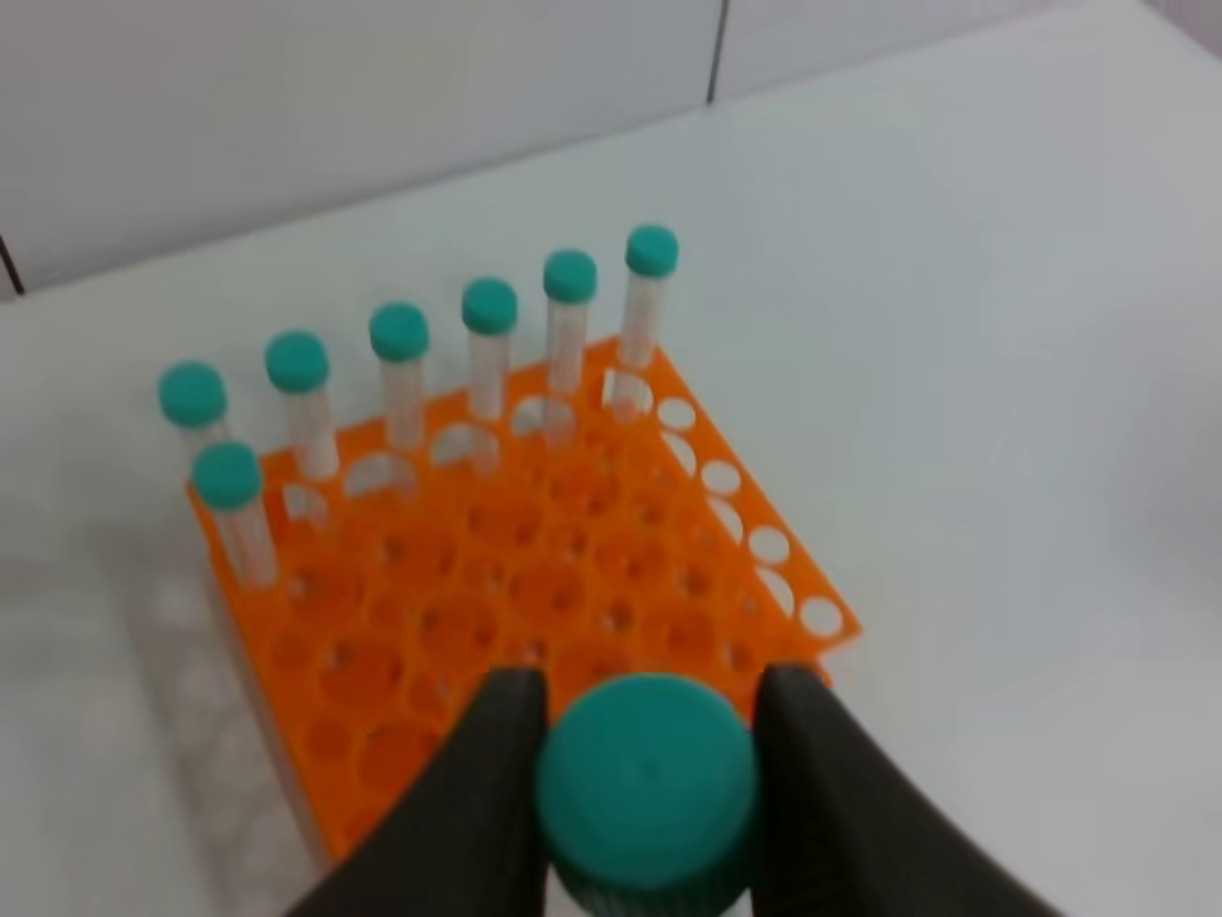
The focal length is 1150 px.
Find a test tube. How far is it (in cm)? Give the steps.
Pixel: (646, 786)
Edges: (533, 795), (758, 795)
Span in the image = 758 - 533 = 225 px
Actual span ~ 2.0 cm
Distance from the camera = focal length * actual span / span in the image = 1150 * 2.0 / 225 = 10.2 cm
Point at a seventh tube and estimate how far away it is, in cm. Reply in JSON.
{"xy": [230, 507], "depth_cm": 35.9}
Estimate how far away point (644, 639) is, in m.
0.432
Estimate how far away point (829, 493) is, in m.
0.530
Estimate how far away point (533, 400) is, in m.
0.490
